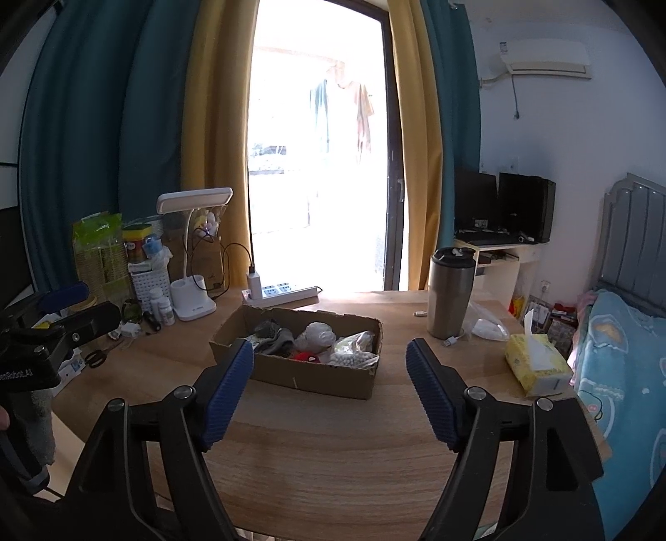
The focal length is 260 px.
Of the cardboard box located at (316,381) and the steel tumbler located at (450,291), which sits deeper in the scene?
steel tumbler
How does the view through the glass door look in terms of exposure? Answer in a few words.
Overexposed and washed out
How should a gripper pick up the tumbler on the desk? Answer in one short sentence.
Grip it around the middle of its body and keep it upright in case there is liquid inside.
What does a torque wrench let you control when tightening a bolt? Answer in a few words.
How much torque is applied
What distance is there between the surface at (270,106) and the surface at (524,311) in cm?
243
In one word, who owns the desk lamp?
Unknown
